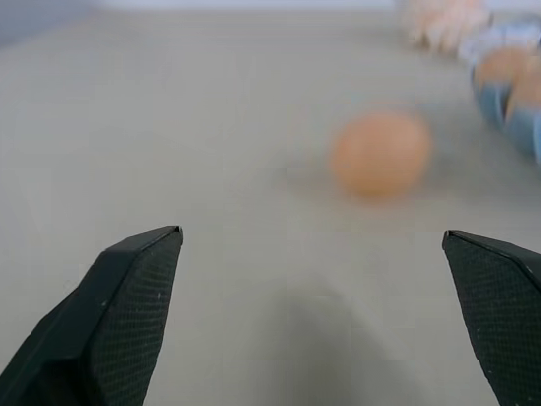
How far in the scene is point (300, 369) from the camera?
11.9 centimetres

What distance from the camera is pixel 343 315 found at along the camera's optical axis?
136 mm

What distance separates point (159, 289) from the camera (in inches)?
3.38

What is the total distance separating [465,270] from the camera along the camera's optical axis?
3.57 inches

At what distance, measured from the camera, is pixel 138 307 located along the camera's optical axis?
7.4 centimetres

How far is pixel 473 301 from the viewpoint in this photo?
0.085 metres

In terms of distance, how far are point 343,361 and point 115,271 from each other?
80mm

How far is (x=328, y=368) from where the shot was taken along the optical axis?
119 millimetres

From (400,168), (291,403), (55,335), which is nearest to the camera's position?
(55,335)

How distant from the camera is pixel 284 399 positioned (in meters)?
0.110

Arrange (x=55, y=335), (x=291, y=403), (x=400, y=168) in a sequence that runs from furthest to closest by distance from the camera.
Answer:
(x=400, y=168)
(x=291, y=403)
(x=55, y=335)

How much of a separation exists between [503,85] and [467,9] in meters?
0.237

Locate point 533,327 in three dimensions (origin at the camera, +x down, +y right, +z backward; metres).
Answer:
(0.022, 0.046, -0.066)

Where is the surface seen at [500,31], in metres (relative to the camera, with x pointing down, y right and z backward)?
(-0.159, 0.212, -0.357)

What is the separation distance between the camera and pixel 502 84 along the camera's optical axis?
224 mm

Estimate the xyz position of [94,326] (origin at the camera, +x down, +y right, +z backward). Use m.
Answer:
(0.019, -0.027, -0.061)

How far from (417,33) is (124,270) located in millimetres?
436

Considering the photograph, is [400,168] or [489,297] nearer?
[489,297]

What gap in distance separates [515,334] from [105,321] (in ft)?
0.237

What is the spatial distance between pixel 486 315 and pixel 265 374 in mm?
66

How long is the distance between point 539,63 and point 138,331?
252mm
